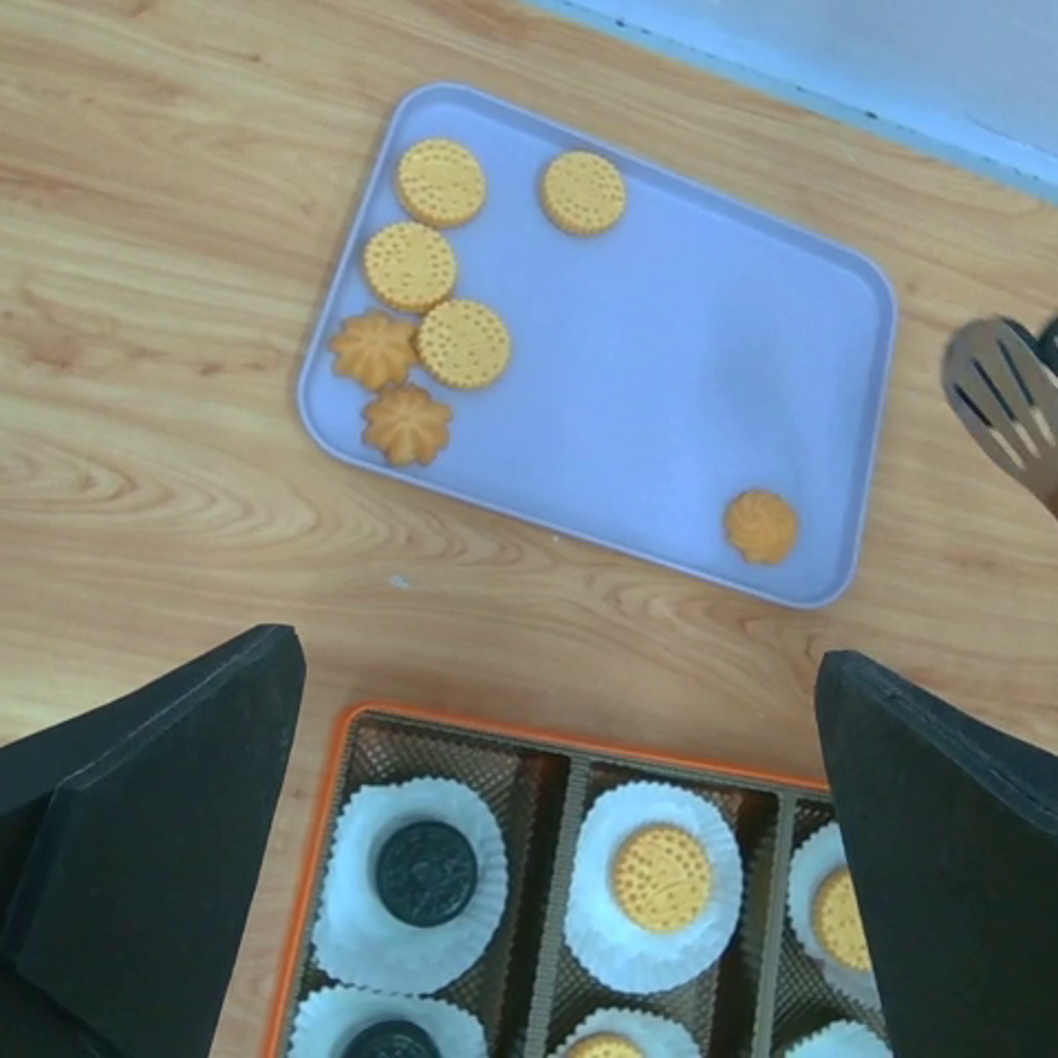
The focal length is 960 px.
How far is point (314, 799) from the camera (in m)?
0.429
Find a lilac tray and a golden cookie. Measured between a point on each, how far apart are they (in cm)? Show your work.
Lilac tray: pixel (688, 391), depth: about 52.3 cm
Golden cookie: pixel (408, 263), depth: about 48.2 cm
Gap in the image plane: about 15.9 cm
Depth gap = 52.3 - 48.2 = 4.1 cm
Total distance = sqrt(gap in the image plane^2 + depth gap^2) = sqrt(15.9^2 + 4.1^2) = 16.4 cm
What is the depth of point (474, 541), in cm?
47.6
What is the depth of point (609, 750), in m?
0.415
